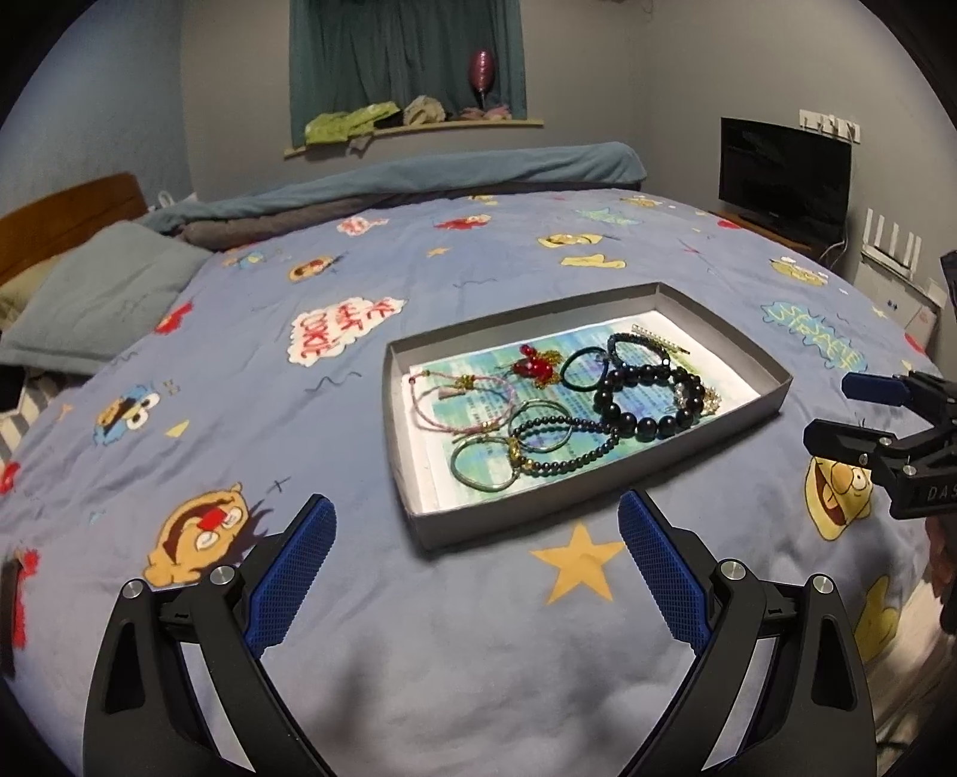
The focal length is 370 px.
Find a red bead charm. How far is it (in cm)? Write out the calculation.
Position in the image: (535, 366)
Edge pixels: (515, 362), (558, 372)
Size in pixels = √((558 − 515)² + (372 − 362)²) = 44 px
Physical size ≈ 3.9 cm
Depth = focal length × physical size ÷ size in pixels = 370 × 3.9 ÷ 44 = 32.8 cm
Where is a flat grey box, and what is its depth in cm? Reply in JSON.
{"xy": [598, 485], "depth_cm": 19.3}
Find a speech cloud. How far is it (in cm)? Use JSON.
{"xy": [340, 332], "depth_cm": 40.3}
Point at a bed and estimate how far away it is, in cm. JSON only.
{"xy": [478, 657], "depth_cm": 14.4}
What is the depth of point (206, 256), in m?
0.845
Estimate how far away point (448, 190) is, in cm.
105.7
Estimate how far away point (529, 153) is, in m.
1.089
